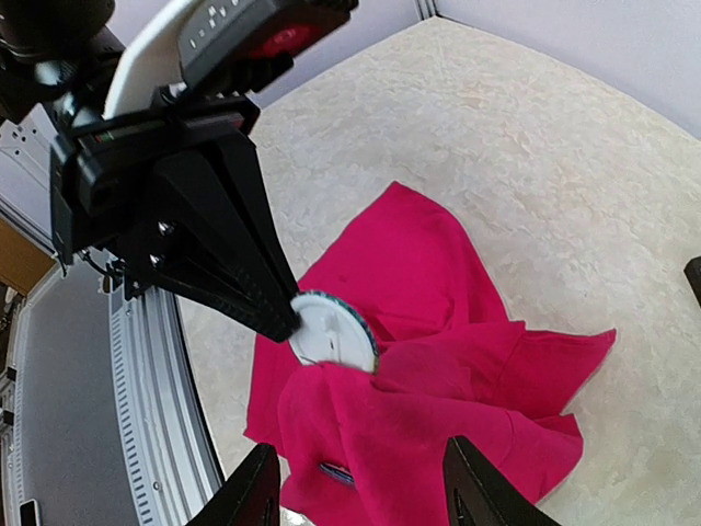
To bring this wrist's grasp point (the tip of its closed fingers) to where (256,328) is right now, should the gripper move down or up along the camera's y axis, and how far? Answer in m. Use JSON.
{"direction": "up", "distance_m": 0.027}

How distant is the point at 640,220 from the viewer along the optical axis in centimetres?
31.3

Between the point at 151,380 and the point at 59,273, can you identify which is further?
the point at 59,273

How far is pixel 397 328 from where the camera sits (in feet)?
1.128

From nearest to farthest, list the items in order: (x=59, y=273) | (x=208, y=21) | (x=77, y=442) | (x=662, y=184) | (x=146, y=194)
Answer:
(x=208, y=21), (x=146, y=194), (x=662, y=184), (x=77, y=442), (x=59, y=273)

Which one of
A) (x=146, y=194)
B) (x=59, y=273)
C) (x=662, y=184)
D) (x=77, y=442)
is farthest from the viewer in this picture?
(x=59, y=273)

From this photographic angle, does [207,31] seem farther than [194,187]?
No

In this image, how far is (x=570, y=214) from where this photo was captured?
1.145 ft

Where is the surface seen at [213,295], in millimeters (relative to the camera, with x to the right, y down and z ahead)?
(-56, 13, 143)

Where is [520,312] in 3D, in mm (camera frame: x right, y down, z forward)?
(154, 45, 317)

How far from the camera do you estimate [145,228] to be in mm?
128

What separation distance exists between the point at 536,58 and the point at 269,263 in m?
0.608

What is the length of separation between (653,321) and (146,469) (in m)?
0.564

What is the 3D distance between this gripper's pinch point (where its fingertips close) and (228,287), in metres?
0.087

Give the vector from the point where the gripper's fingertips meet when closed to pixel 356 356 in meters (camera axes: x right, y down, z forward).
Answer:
(0.000, -0.020, 0.037)

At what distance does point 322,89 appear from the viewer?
65.2 centimetres

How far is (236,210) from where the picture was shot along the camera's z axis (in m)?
0.133

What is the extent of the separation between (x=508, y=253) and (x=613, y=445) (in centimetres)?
20.9

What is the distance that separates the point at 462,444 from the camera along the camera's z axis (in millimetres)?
84

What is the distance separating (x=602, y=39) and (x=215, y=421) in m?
0.722

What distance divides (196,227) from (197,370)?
1.128ft

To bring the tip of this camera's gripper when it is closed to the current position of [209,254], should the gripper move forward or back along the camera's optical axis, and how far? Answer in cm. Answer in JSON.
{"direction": "forward", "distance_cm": 6.0}

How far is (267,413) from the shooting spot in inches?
13.53

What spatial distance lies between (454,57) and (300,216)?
0.405 metres

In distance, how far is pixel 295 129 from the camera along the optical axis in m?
0.603

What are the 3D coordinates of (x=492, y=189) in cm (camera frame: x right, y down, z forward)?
(15.9, -8.6, 40.1)

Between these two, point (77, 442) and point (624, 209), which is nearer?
point (624, 209)
